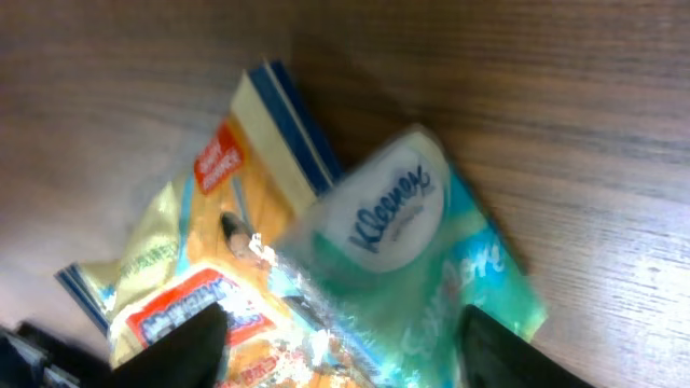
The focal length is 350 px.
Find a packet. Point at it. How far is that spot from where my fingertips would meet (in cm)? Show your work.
Where the fingertips would meet: pixel (341, 321), depth ≈ 9.5 cm
Packet: pixel (394, 252), depth ≈ 8.6 cm
Ahead = object depth - fingertip depth = 8.6 - 9.5 = -0.9 cm
Right of the fingertips ≈ 1.3 cm
Down from the fingertips ≈ -2.0 cm
Total distance = √(ahead² + right² + down²) = √((-0.9)² + 1.3² + (-2.0)²) = 2.5 cm
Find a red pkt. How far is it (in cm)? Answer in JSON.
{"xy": [219, 160], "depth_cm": 11.6}
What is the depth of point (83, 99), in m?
0.181
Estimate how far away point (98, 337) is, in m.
0.366
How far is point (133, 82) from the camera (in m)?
0.159
